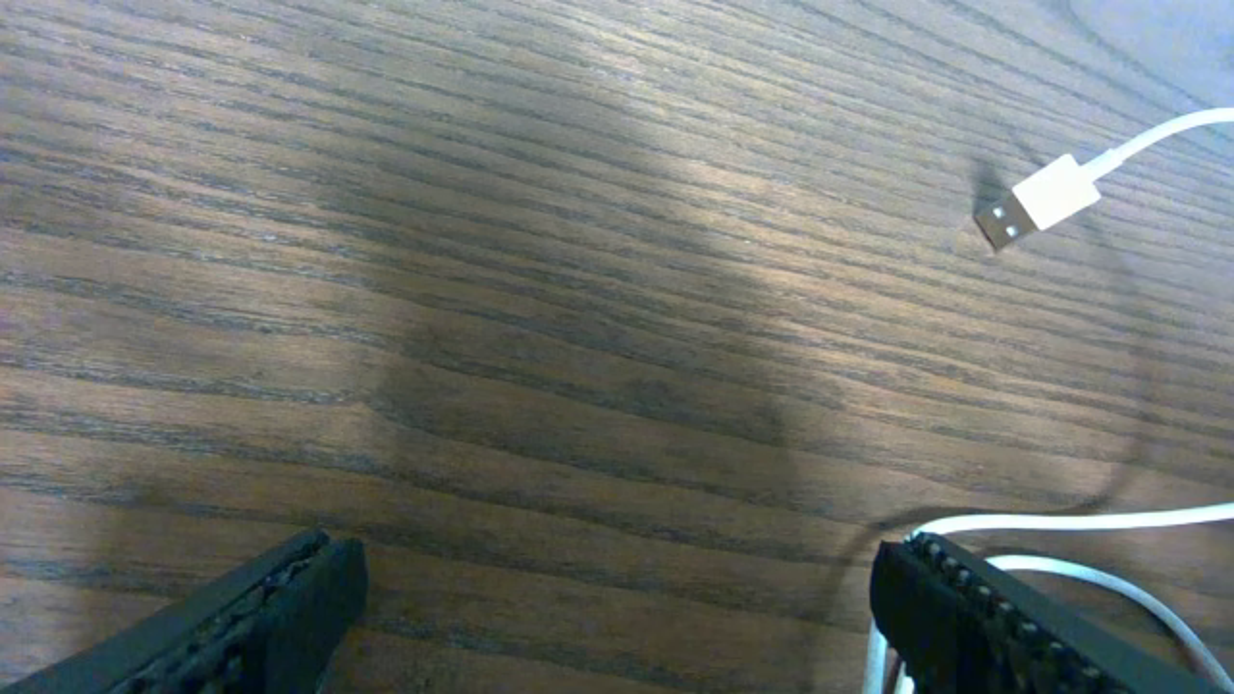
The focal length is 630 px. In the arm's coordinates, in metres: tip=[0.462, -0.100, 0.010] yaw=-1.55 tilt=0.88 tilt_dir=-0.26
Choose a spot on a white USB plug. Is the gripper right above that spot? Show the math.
White USB plug: at (1036, 199)
Going straight down, the gripper lands at: (580, 572)
Offset right in the picture ≈ 0.119 m
Offset up in the picture ≈ 0.097 m
Picture right, in the arm's axes = (cos(yaw), sin(yaw)) = (cos(-1.55), sin(-1.55)) = (0.021, -1.000)
Picture up, in the arm's axes = (-sin(yaw), cos(yaw)) = (1.000, 0.021)
Move = offset right × picture right + offset up × picture up = 0.119 × (0.021, -1.000) + 0.097 × (1.000, 0.021) = (0.099, -0.117) m
Target = tip + move = (0.462, -0.100) + (0.099, -0.117) = (0.561, -0.217) m
Length of the move = √(0.099² + (-0.117)²) = 0.153 m
Lined up (within 0.02 m)? 0.153 ≥ 0.02, so no
